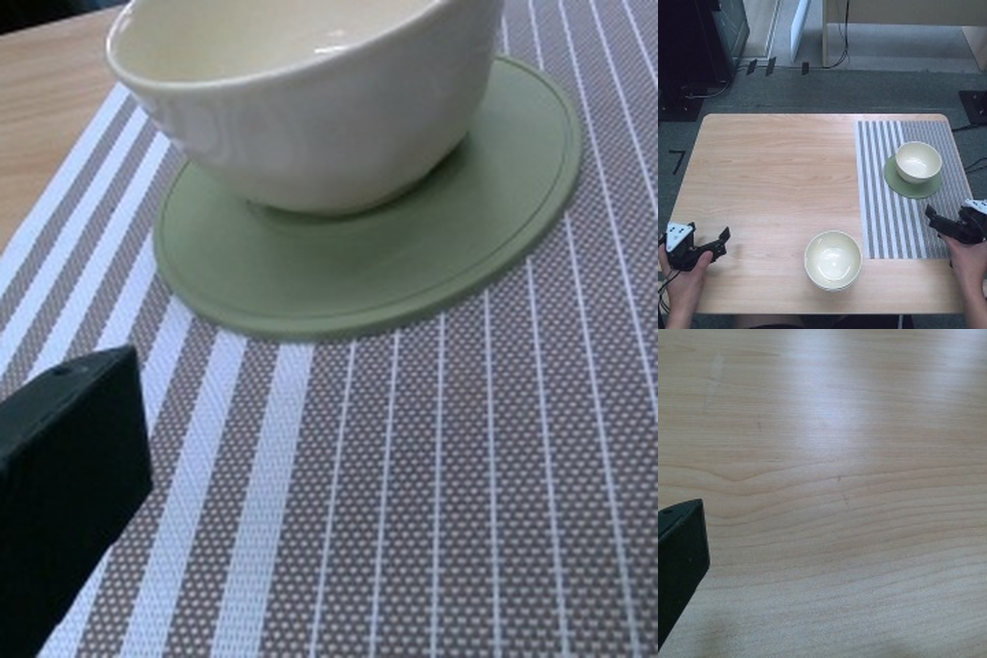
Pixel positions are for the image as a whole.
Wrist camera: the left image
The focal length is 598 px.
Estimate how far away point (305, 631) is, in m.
0.13
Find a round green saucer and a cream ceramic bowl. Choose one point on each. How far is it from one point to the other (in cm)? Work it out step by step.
Round green saucer: pixel (453, 259), depth ≈ 17.9 cm
Cream ceramic bowl: pixel (307, 94), depth ≈ 14.0 cm
Difference across the image ≈ 5.2 cm
Depth difference = 17.9 - 14.0 = 3.9 cm
Straight-line distance = √(difference across the image² + depth difference²) = √(5.2² + 3.9²) = 6.5 cm
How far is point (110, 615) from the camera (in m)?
0.14
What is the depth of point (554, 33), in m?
0.25
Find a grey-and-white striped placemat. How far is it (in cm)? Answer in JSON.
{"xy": [574, 453], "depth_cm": 13.7}
